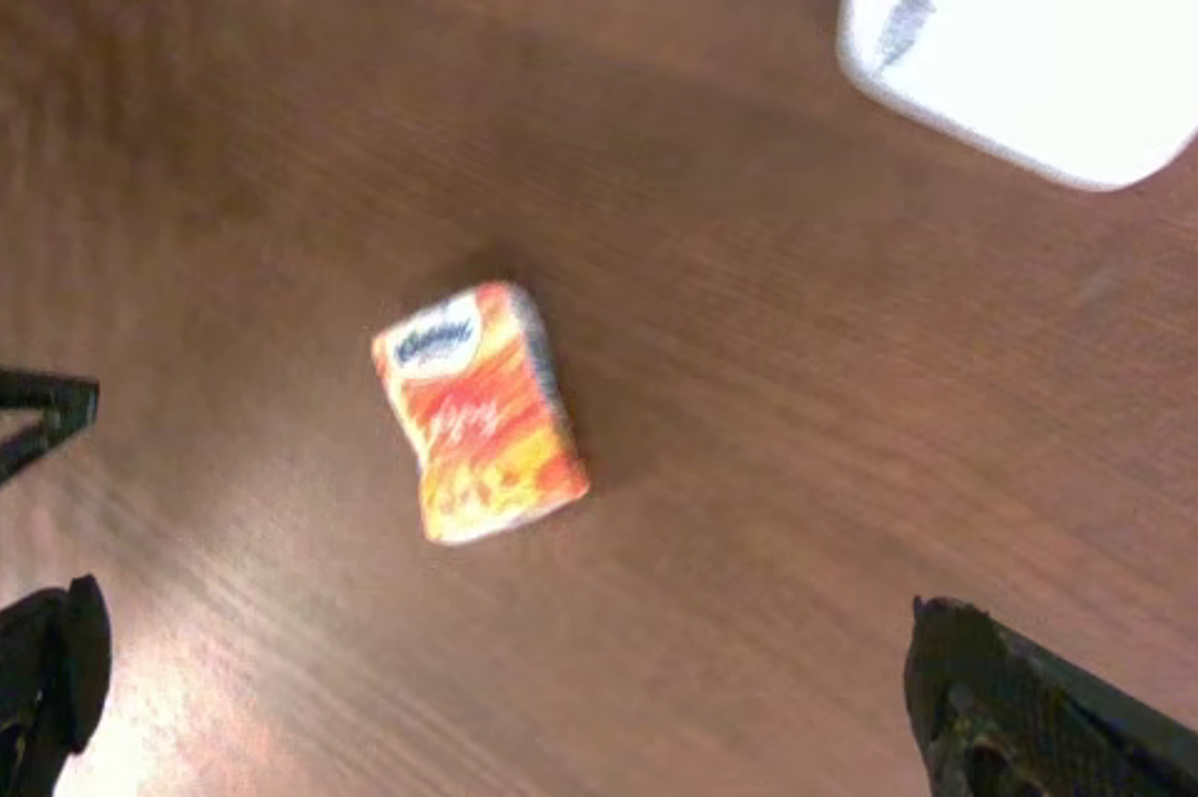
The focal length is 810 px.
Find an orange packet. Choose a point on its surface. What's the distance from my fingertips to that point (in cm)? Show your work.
Where the fingertips would meet: at (486, 642), depth ≈ 9.5 cm
Orange packet: at (464, 357), depth ≈ 26.8 cm
Ahead = object depth - fingertip depth = 26.8 - 9.5 = 17.3 cm
Right of the fingertips ≈ -0.8 cm
Down from the fingertips ≈ -3.1 cm
Total distance = √(ahead² + right² + down²) = √(17.3² + (-0.8)² + (-3.1)²) = 17.6 cm
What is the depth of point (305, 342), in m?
0.329
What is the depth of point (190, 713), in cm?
31.7
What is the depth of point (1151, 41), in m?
0.180
